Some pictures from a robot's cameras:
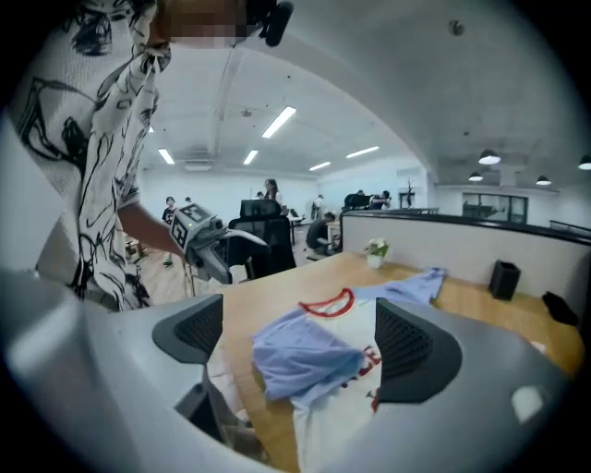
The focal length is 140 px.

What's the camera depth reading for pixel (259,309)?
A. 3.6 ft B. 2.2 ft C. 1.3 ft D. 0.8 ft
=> C
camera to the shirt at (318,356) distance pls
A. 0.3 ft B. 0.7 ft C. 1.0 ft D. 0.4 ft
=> B
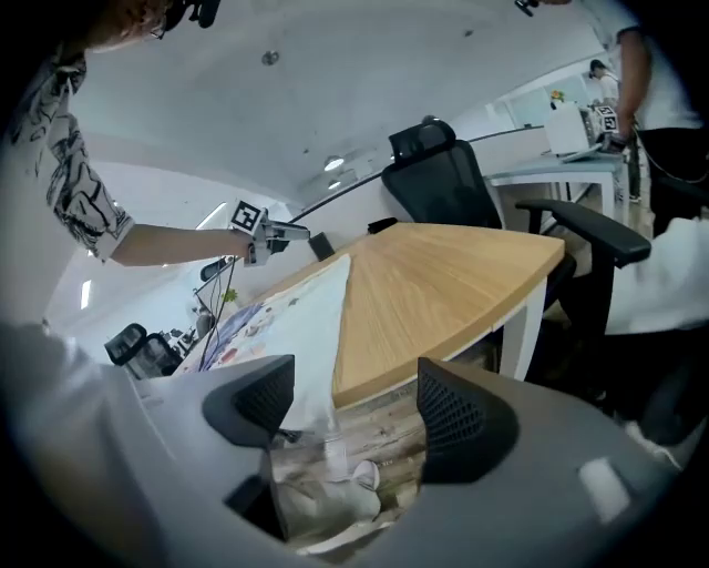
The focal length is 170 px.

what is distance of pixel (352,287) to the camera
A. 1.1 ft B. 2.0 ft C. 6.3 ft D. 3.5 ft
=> A
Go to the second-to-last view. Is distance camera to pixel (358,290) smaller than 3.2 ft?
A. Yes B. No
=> A
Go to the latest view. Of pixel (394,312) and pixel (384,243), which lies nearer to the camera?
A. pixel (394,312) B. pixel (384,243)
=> A
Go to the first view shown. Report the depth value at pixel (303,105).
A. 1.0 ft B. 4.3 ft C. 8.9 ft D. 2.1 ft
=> C
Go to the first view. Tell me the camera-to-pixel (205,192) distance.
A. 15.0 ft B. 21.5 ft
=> A
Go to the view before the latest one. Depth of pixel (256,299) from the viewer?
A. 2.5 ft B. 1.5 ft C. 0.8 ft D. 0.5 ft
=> B
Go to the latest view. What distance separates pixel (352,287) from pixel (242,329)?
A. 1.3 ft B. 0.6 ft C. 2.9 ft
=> A
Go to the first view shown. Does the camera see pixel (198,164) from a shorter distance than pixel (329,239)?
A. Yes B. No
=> B
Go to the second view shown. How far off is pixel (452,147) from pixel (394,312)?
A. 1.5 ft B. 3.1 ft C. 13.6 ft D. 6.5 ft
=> B
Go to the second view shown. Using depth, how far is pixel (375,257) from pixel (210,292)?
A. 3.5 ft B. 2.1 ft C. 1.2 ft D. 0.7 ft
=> A
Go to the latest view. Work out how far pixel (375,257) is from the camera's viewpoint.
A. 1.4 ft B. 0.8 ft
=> A
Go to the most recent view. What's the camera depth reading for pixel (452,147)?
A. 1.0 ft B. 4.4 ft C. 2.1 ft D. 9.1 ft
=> C
